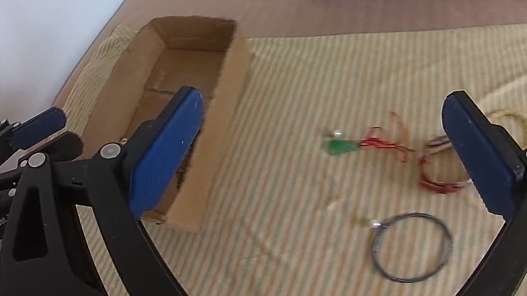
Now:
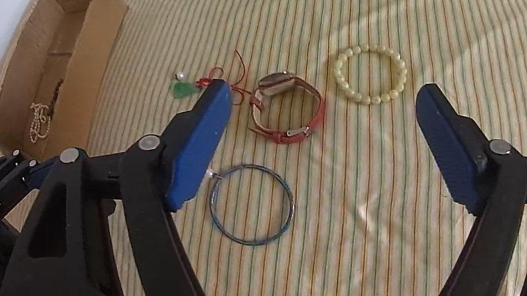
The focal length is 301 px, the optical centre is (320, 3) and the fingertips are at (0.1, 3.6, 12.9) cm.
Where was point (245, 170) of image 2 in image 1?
[410, 218]
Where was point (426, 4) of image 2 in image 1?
out of view
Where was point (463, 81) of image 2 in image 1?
out of view
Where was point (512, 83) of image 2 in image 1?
out of view
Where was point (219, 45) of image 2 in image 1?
[374, 105]
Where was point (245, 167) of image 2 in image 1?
[410, 215]
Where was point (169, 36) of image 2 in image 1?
[315, 92]
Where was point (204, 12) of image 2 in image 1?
[352, 72]
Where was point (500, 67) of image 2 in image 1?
out of view
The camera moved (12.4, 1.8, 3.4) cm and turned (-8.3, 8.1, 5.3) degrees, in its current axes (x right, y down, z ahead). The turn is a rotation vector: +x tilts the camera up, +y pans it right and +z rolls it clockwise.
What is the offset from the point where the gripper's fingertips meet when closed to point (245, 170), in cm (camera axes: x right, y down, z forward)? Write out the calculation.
Match in image 1: (410, 218)
Lens distortion: too large to triangulate
Depth ≈ 21.0 cm
Right of the camera ≈ -6.0 cm
Down from the camera ≈ 13.5 cm
From the fingertips = (right, down, depth) − fingertips = (-6.0, 13.5, 21.0) − (0.1, 3.6, 12.9) = (-6.1, 9.9, 8.1) cm
Would closing now pinch that exact spot? no
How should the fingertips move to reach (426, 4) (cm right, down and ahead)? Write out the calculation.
Match in image 1: out of view, so can't triangulate
Depth ≈ 27.9 cm
Right of the camera ≈ 10.4 cm
Down from the camera ≈ 0.1 cm
From the fingertips = (right, down, depth) − fingertips = (10.4, 0.1, 27.9) − (0.1, 3.6, 12.9) = (10.3, -3.5, 15.0) cm
Would closing now pinch that exact spot? no
